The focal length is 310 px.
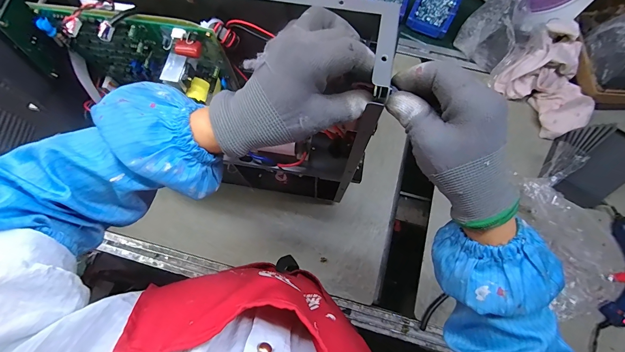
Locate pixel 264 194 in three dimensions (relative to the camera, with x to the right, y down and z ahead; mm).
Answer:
(-105, 42, 678)

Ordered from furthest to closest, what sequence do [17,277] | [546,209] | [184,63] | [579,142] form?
[579,142] → [546,209] → [184,63] → [17,277]

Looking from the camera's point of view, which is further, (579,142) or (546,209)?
(579,142)

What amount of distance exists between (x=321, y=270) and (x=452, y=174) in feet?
1.509

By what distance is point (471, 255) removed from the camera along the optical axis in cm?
26.4

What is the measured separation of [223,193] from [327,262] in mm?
279

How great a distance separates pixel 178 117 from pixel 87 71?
214 millimetres

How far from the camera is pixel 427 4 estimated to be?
31.92 inches

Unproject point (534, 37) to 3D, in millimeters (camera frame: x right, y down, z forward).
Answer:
(507, -317, 703)

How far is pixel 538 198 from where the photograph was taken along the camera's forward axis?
59.3cm

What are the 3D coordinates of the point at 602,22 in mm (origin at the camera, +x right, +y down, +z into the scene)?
(693, -367, 733)

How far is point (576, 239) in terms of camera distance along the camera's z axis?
23.84 inches

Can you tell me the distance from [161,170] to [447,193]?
229mm

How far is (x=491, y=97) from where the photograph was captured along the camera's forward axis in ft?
0.722

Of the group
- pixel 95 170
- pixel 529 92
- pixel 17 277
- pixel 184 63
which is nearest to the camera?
pixel 17 277

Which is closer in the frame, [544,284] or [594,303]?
[544,284]

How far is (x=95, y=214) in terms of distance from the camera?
0.267 meters

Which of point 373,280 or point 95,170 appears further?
point 373,280

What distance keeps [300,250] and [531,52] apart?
0.693 m

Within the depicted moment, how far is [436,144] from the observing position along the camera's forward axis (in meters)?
0.229

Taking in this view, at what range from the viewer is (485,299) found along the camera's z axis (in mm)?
251

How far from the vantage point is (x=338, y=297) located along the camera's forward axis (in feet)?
2.062

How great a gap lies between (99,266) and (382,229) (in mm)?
600
